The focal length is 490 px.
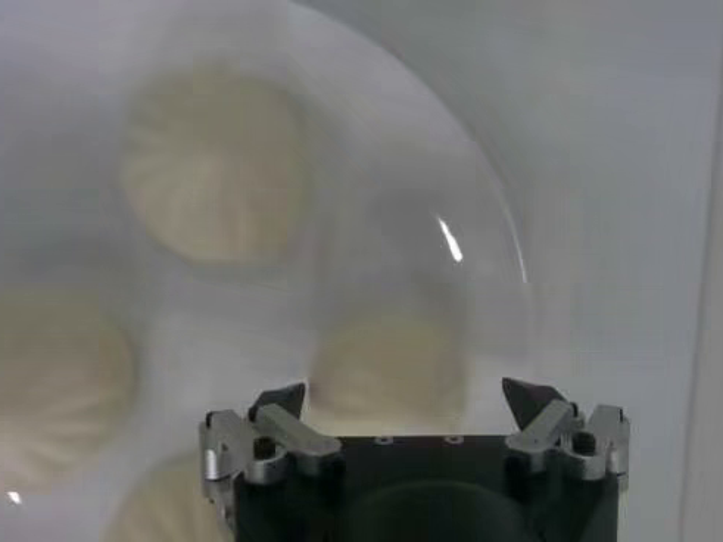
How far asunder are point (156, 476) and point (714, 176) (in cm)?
36.8

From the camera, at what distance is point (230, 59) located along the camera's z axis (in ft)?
0.711

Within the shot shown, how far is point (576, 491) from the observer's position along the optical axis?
13.5cm

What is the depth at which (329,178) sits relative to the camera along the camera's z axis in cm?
23.5

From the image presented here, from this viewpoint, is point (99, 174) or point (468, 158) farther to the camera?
point (468, 158)

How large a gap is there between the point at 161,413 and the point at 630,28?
332 millimetres

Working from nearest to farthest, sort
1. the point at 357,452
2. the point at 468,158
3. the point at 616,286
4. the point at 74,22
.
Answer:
the point at 357,452 < the point at 74,22 < the point at 468,158 < the point at 616,286

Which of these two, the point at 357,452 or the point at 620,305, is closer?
the point at 357,452

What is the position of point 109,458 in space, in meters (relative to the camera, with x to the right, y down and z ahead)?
(-0.110, 0.082, 0.217)

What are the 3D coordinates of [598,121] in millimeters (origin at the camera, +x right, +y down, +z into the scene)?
(140, -88, 281)

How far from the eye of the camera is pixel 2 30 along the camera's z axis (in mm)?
195

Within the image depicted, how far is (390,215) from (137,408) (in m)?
0.146

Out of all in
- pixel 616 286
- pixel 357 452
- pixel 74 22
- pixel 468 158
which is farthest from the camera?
pixel 616 286

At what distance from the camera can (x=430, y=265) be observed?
251 millimetres

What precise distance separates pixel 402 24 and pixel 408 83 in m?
0.038

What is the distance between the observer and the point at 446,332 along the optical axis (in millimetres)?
256

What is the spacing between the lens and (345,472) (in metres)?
0.145

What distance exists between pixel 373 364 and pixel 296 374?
0.038 m

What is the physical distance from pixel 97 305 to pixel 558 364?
0.240m

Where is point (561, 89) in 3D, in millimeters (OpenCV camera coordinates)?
(115, -104, 273)

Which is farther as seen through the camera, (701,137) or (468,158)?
(701,137)

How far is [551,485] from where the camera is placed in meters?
0.137

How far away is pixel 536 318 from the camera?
0.889 ft
